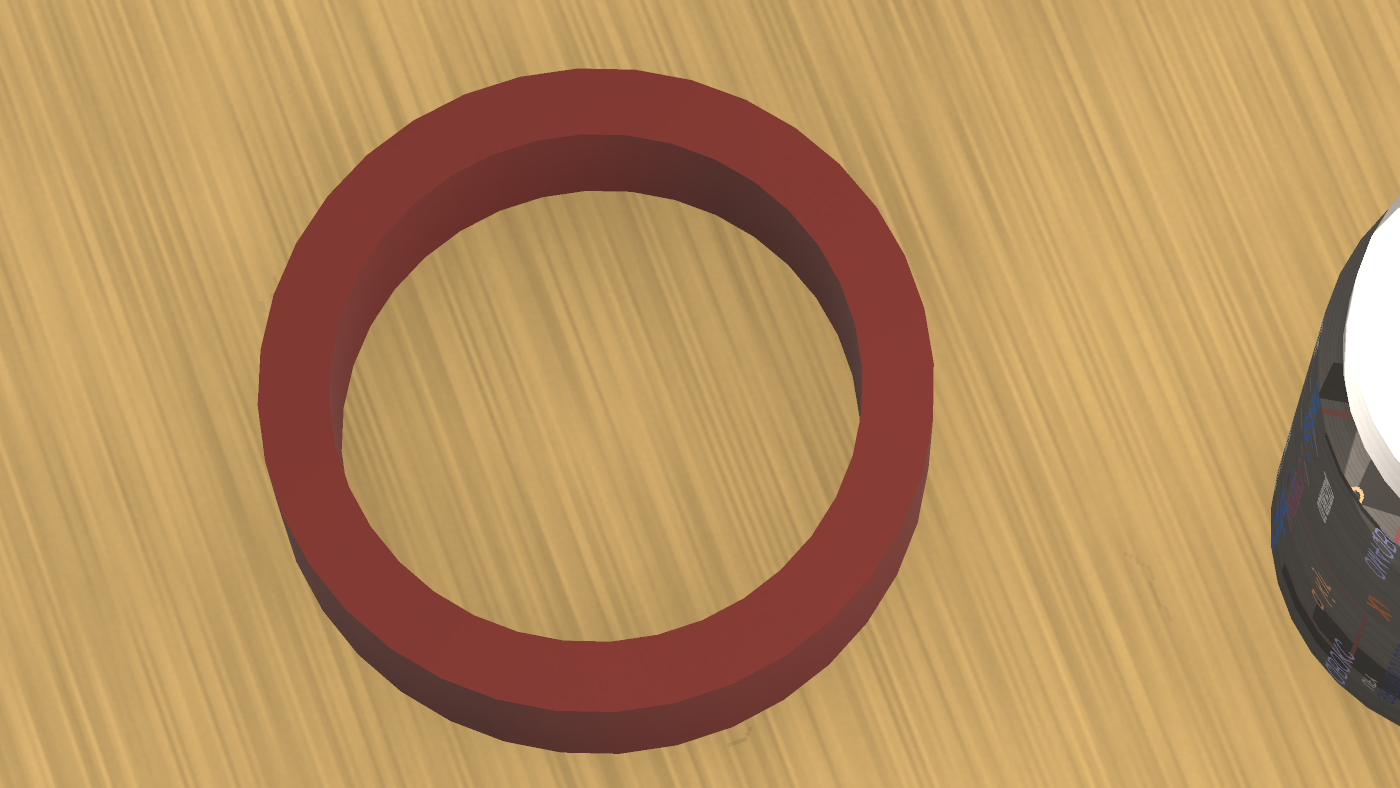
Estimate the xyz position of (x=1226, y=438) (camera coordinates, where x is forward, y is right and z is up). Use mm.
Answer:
(811, 77, -7)

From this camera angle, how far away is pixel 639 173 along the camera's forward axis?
0.815 metres

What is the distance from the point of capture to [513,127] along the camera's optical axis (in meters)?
0.802

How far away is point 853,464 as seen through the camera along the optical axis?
0.785 meters

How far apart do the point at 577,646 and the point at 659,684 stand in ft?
0.042

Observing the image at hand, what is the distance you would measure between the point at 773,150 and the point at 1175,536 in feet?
0.266

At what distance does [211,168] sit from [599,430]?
2.80 inches

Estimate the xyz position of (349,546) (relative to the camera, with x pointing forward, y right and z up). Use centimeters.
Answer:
(78.3, -4.9, -2.2)

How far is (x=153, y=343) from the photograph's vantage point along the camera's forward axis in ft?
2.682

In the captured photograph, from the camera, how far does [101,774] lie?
0.798 metres

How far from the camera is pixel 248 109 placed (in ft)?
2.718

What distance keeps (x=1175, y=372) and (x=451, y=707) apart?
118 millimetres

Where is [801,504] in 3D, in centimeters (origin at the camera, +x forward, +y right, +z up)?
(80.9, 1.5, -1.6)

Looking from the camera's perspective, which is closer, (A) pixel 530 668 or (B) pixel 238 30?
(A) pixel 530 668

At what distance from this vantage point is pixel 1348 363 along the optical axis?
2.355ft

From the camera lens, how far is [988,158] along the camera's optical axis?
2.706 ft

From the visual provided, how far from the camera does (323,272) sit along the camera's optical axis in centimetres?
79.5

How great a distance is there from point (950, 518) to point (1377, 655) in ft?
0.236

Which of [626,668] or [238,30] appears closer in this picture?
[626,668]

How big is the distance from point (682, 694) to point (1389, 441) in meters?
0.118
